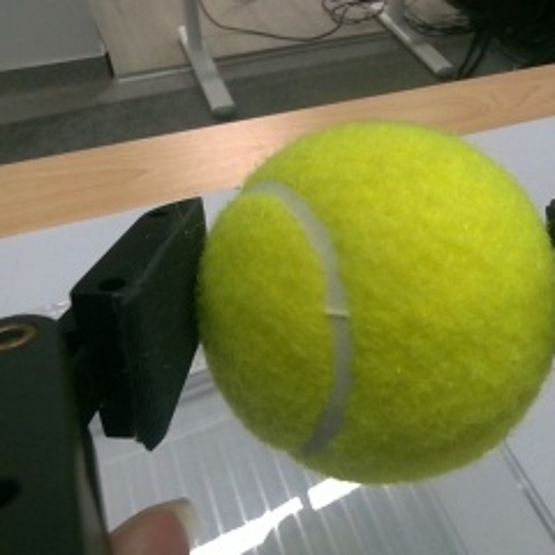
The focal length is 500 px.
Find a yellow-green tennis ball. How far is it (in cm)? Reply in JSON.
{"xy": [380, 278], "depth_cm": 7.9}
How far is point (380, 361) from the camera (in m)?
0.080
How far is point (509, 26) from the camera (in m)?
1.805
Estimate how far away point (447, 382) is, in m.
0.080
